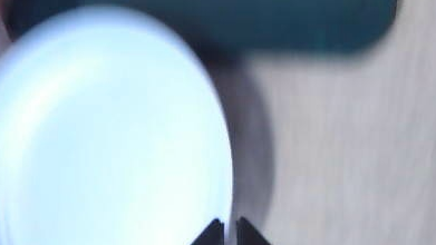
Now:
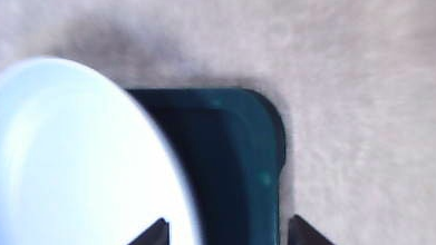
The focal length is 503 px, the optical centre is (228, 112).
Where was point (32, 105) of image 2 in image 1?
out of view
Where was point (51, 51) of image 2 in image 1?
out of view
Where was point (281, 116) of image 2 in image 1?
out of view
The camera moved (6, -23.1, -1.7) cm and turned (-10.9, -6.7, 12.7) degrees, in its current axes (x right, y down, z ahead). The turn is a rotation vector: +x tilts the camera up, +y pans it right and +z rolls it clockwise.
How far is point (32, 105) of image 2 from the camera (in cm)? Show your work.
Match in image 1: out of view, so can't triangulate
Estimated depth: about 28.9 cm
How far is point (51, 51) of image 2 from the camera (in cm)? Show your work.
Match in image 1: out of view, so can't triangulate
Estimated depth: about 30.5 cm
